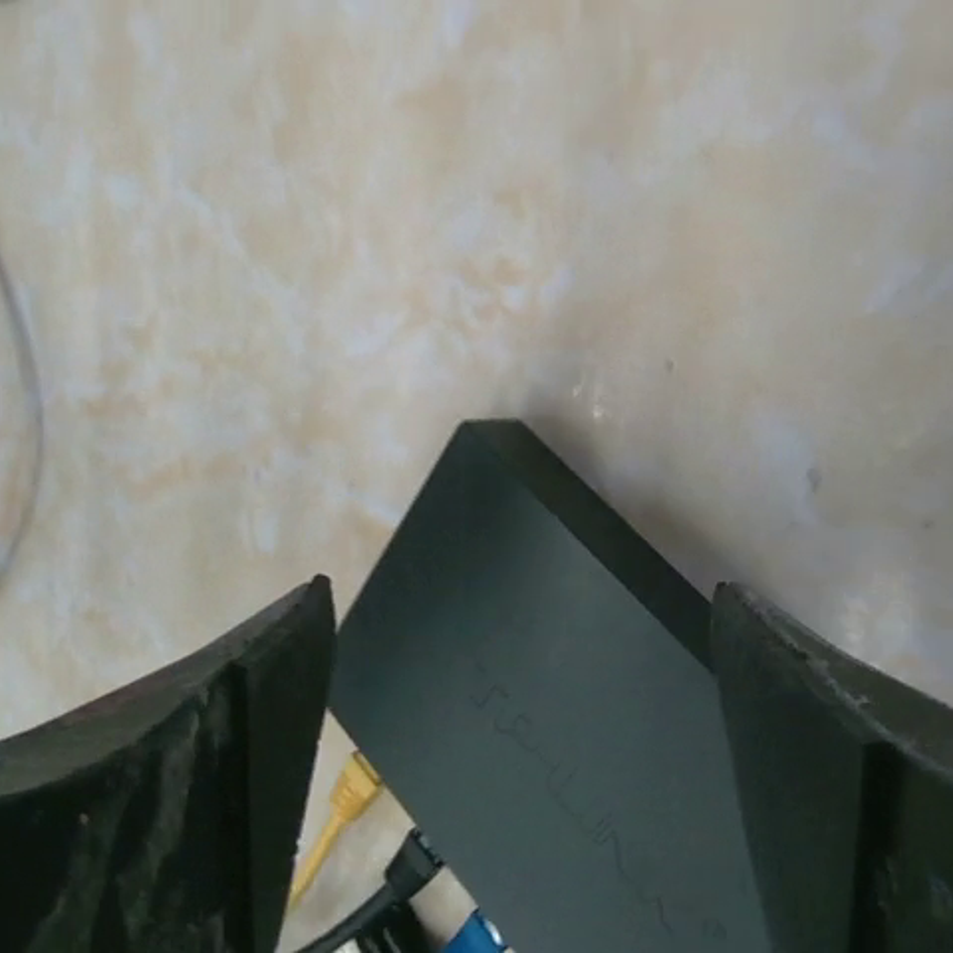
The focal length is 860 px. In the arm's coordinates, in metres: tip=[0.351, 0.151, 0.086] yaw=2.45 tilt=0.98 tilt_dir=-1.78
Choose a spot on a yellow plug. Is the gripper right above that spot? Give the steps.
Yellow plug: pixel (354, 795)
Going straight down, the gripper lands at: (694, 556)
Error right in the picture ≈ -0.105 m
Error up in the picture ≈ -0.079 m
Picture right, in the arm's axes = (cos(yaw), sin(yaw)) = (cos(2.45), sin(2.45)) = (-0.770, 0.638)
Picture up, in the arm's axes = (-sin(yaw), cos(yaw)) = (-0.638, -0.770)
Move = error right * picture right + error up * picture up = -0.105 * (-0.770, 0.638) + (-0.079) * (-0.638, -0.770) = (0.131, -0.006) m
Target = tip + move = (0.351, 0.151) + (0.131, -0.006) = (0.482, 0.145) m
Length of the move = sqrt(0.131^2 + (-0.006)^2) = 0.131 m
Lined up (within 0.02 m)? 0.131 >= 0.02, so no
